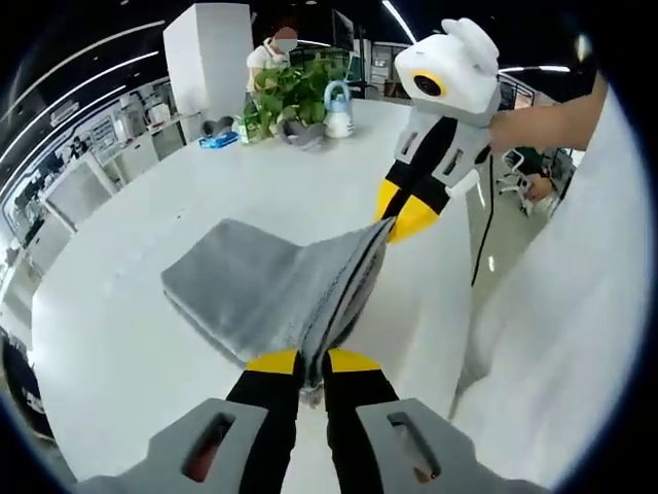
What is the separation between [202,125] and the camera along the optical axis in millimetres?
737

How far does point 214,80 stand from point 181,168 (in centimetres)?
281.4

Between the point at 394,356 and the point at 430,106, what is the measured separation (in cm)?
25.9

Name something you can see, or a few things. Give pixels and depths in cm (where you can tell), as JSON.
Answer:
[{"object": "white pillar", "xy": [206, 62]}, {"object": "potted plant", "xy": [293, 87], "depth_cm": 53.5}, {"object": "grey towel", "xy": [278, 283], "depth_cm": 28.0}, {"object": "white table", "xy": [123, 340]}, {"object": "small kettle", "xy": [338, 95], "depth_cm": 59.4}]

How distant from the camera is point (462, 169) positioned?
13.5 centimetres

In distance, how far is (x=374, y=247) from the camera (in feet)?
0.506

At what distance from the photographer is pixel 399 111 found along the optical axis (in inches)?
44.24

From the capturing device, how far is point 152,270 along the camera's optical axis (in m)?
0.318

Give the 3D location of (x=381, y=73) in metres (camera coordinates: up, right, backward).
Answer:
(5.781, 1.972, -5.168)

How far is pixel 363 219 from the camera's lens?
0.381 m

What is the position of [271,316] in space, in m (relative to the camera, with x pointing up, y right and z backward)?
(-0.078, -0.059, -0.246)

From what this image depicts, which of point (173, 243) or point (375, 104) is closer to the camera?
point (173, 243)

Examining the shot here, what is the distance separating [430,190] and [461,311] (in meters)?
0.192

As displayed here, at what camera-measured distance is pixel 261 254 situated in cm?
31.5

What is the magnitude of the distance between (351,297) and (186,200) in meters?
0.521

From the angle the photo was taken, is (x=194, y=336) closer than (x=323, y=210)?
Yes

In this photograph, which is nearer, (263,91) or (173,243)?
(173,243)

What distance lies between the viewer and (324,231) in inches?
14.34
